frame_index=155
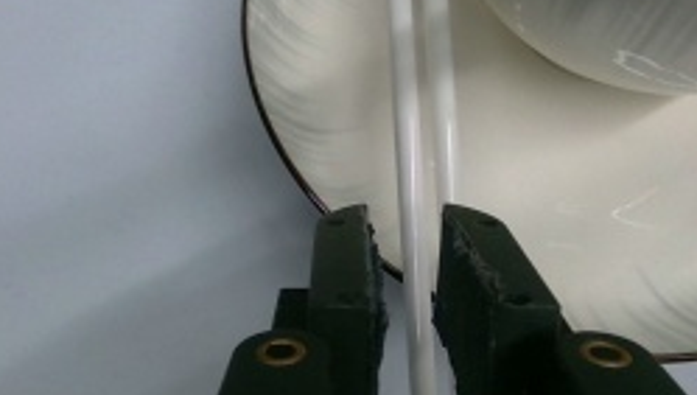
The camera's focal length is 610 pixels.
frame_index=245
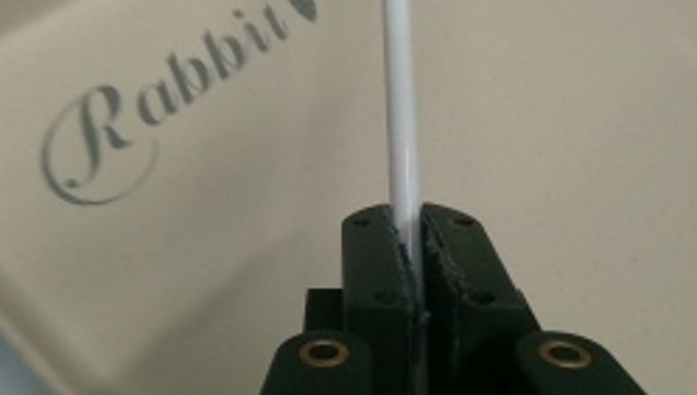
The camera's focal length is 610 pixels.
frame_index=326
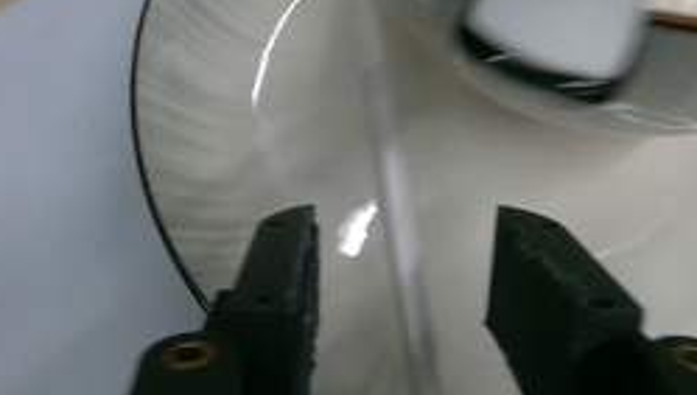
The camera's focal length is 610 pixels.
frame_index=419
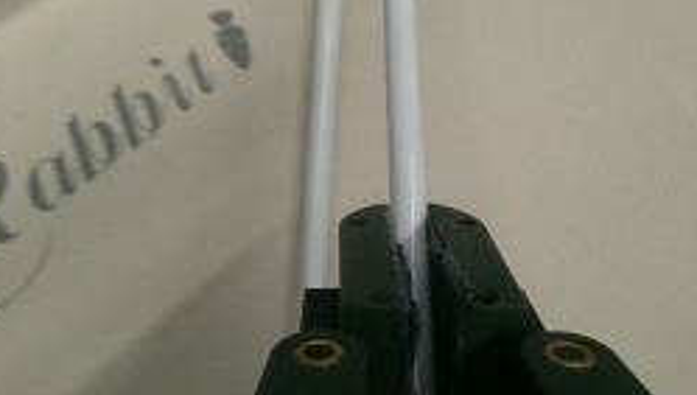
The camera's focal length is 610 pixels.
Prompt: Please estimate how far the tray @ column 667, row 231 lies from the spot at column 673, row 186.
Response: roughly 0.6 inches

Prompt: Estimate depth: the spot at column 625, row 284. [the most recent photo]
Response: roughly 6.1 inches

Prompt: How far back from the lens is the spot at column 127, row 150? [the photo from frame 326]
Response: roughly 6.3 inches

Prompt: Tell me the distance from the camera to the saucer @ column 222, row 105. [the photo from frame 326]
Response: roughly 5.8 inches

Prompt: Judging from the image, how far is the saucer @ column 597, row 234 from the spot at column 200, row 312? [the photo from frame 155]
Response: roughly 4.2 inches

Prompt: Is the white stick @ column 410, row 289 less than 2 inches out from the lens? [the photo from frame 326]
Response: no

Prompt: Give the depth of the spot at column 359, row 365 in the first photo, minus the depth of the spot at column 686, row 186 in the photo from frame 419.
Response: -3.7 inches

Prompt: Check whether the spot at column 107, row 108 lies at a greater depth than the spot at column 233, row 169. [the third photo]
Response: yes

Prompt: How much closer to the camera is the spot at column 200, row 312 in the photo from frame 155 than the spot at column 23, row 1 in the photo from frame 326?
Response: 1.0 inches

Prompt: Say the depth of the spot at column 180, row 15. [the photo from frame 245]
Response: roughly 7.3 inches

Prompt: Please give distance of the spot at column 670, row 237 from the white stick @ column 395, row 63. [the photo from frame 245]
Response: roughly 4.2 inches

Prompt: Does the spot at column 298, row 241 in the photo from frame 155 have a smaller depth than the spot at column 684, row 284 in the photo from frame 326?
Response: no

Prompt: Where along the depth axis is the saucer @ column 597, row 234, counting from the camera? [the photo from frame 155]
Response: roughly 6.3 inches

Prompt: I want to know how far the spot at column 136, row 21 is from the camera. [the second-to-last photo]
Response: roughly 6.9 inches

